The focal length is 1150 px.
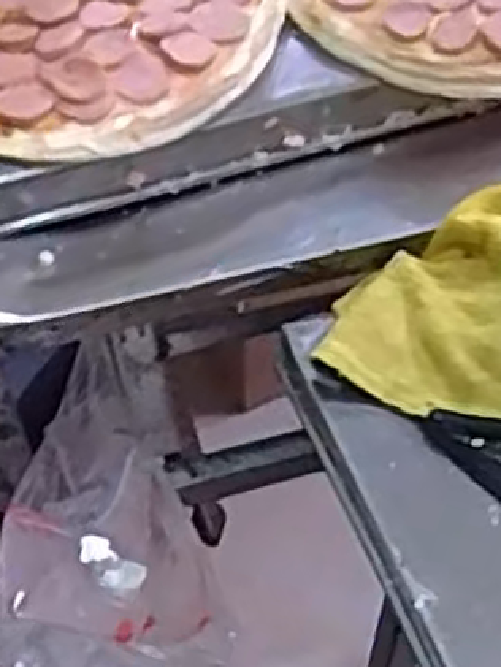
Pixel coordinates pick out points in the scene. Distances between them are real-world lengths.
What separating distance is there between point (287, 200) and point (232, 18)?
9.1cm

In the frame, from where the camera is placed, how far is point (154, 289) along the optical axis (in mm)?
565

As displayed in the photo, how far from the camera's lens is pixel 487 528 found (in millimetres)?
506

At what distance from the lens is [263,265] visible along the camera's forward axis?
569mm

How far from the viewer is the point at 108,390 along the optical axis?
709 mm

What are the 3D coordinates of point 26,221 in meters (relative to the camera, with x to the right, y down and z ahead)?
(-0.110, -0.054, 0.585)

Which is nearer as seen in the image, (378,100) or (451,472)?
(451,472)

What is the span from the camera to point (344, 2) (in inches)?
23.62

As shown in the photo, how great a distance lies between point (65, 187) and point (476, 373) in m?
0.224

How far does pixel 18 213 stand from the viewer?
23.19 inches

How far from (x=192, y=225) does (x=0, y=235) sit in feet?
0.308

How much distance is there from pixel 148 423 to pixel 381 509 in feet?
0.771

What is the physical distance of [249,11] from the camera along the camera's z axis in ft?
1.926

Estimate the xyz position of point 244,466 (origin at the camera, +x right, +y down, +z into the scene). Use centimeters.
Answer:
(-0.4, 8.7, 75.0)

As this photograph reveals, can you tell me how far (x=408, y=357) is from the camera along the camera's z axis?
0.544 m

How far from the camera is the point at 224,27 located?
0.580 metres

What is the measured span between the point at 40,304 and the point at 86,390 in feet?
0.510

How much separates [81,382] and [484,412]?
0.271m

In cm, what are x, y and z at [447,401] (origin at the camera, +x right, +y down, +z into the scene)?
(9.2, 3.2, 53.4)

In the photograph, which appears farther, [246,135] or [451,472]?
[246,135]
